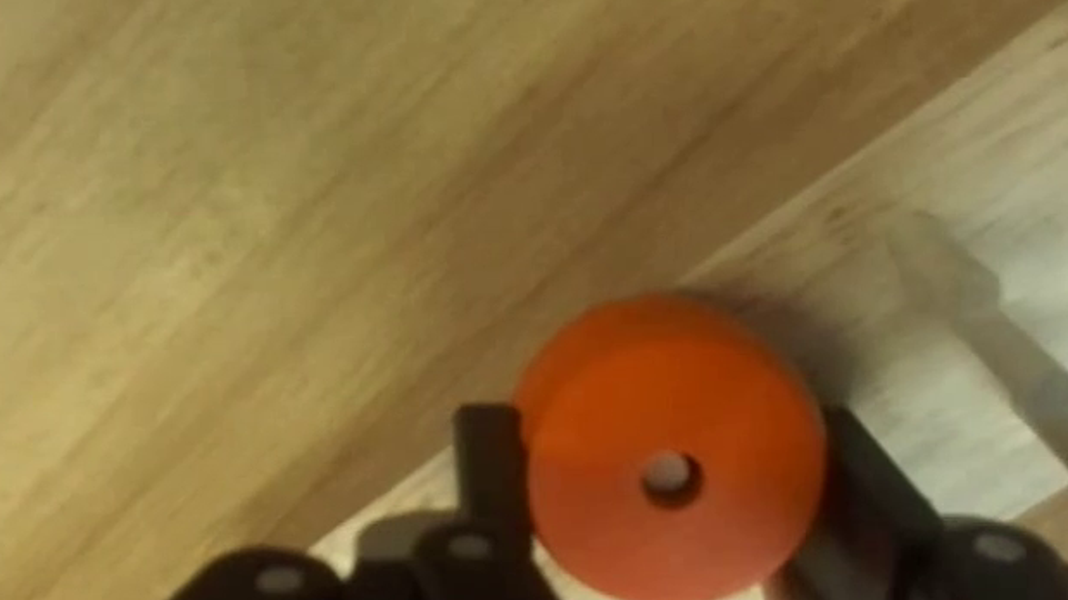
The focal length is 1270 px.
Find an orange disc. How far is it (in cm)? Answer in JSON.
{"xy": [675, 428], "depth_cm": 14.9}
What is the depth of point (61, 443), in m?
0.196
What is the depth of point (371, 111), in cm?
17.4
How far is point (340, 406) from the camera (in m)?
0.188
